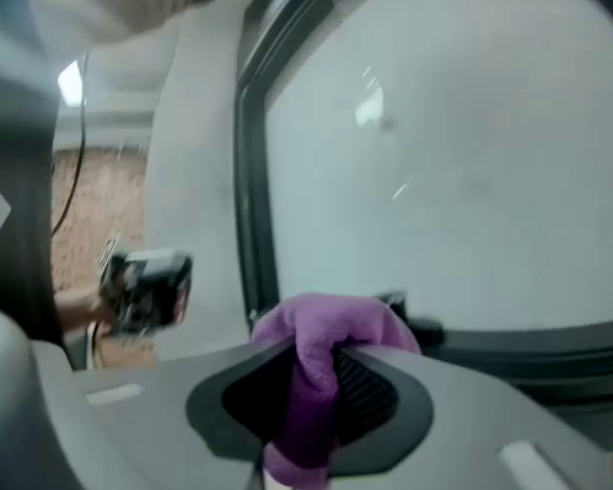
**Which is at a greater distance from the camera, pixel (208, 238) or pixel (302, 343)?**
pixel (208, 238)

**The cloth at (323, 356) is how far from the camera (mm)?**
89

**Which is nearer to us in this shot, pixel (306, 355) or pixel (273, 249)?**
pixel (306, 355)

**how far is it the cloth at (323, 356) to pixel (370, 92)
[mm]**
407

